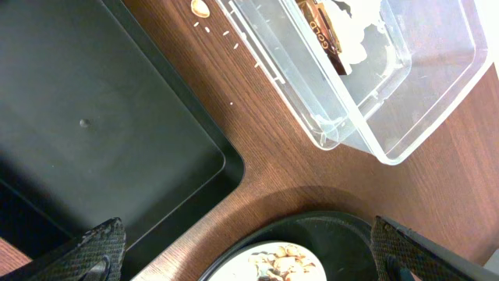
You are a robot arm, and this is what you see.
**Question:** Say whether the shallow black tray at 117,149 is left of the gripper. (yes/no)
**Answer:** yes

**Question:** Teleop check — nudging the hand 21 cm forward, would it still be short of the shallow black tray at 117,149? (yes/no)
**Answer:** no

